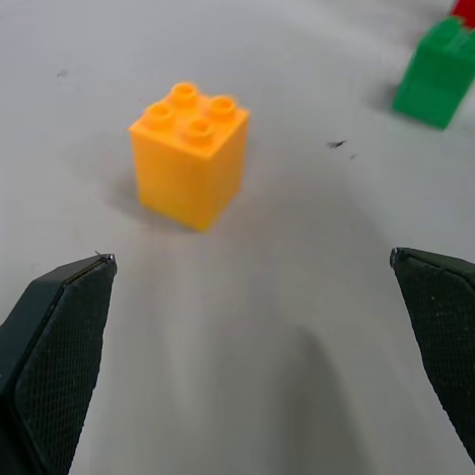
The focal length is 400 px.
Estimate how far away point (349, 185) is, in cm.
17.9
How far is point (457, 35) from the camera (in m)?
0.19
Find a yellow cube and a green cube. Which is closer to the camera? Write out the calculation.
Yellow cube: pixel (189, 137), depth ≈ 13.7 cm
Green cube: pixel (448, 60), depth ≈ 18.8 cm
Compare the depths: 13.7 < 18.8
Closer: yellow cube
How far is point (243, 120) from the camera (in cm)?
14.9
